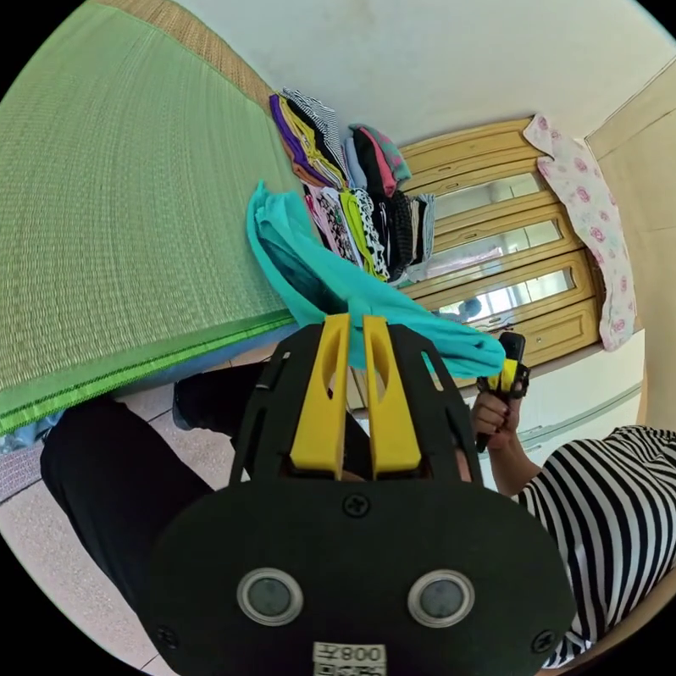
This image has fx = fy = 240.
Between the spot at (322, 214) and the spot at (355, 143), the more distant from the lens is the spot at (355, 143).
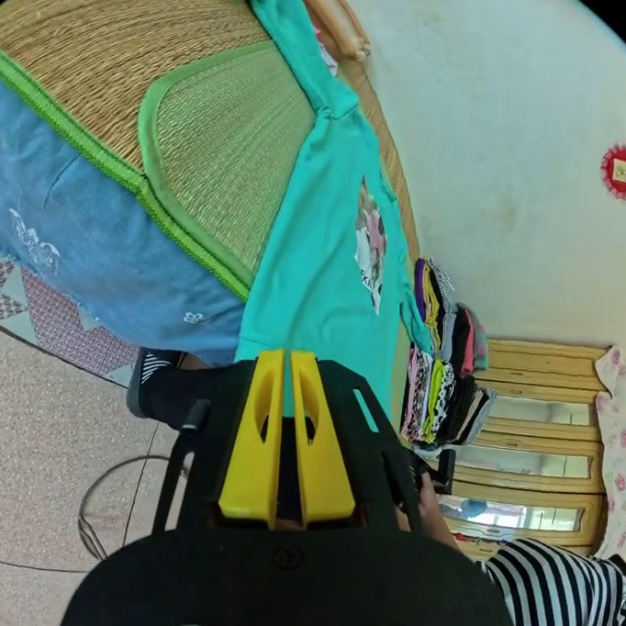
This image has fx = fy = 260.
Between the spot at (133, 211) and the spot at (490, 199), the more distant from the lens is the spot at (490, 199).
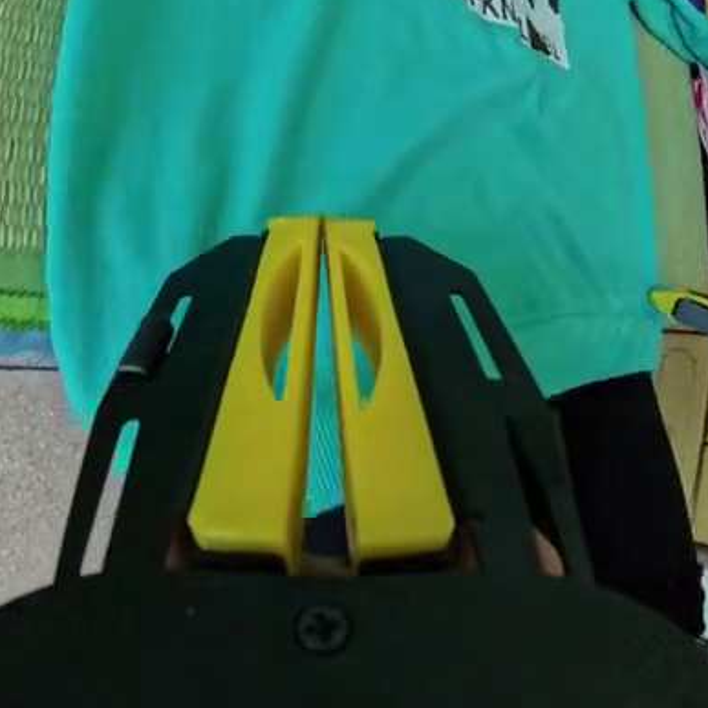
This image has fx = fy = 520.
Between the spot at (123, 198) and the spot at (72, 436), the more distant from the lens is the spot at (72, 436).
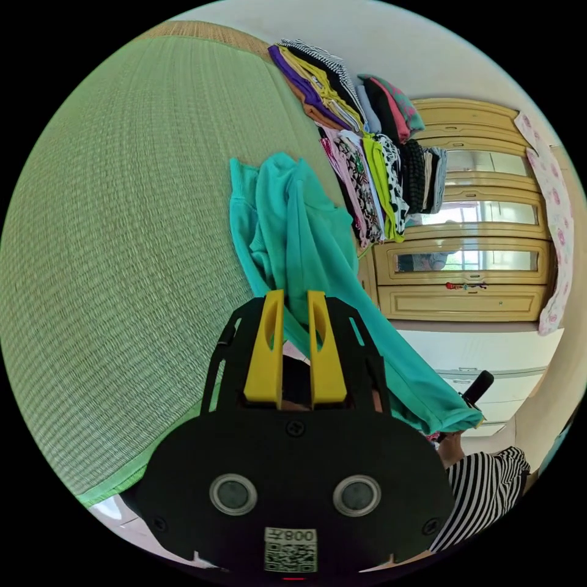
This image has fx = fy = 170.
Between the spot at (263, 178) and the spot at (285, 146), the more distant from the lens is the spot at (285, 146).
